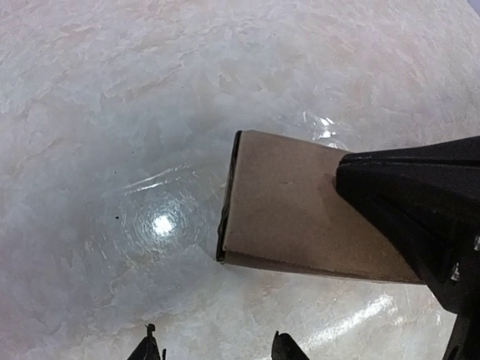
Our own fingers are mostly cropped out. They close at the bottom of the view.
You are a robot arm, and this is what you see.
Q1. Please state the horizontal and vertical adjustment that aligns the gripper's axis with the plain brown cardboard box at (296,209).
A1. Right: 3.2 centimeters; up: 3.4 centimeters

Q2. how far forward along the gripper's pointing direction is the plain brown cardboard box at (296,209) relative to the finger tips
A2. 3.8 centimeters

